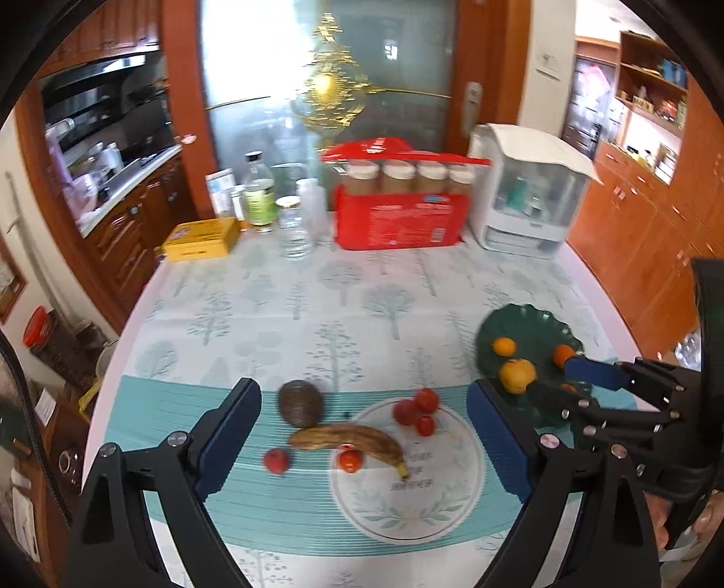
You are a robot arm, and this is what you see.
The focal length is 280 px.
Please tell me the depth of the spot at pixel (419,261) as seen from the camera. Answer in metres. 0.572
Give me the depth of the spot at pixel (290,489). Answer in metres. 0.284
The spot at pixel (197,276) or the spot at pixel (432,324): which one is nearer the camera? spot at pixel (432,324)
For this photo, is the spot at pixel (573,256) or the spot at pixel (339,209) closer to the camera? spot at pixel (339,209)
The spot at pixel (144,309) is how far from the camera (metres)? 0.468
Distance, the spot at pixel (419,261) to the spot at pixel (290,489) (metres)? 0.480
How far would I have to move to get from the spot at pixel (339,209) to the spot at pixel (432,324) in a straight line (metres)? 0.275
